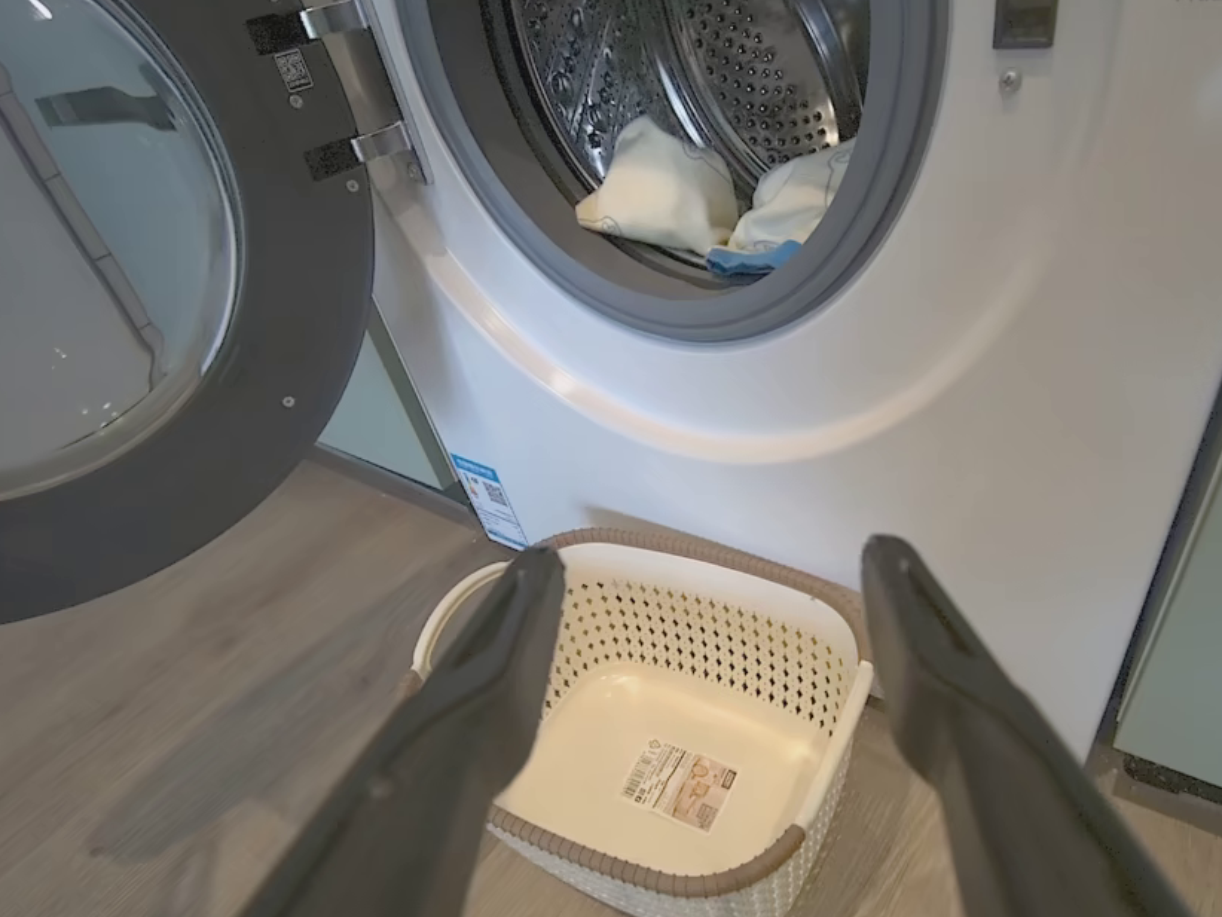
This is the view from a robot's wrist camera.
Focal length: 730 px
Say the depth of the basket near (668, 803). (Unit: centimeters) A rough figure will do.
It's roughly 55 centimeters from the lens.
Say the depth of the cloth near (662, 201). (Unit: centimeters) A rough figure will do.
It's roughly 51 centimeters from the lens.
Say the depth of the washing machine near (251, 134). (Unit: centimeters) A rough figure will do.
It's roughly 42 centimeters from the lens.
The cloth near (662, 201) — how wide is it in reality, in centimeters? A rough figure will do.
It's about 9 centimeters across.
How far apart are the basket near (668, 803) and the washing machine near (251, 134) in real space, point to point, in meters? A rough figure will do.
~0.53 meters
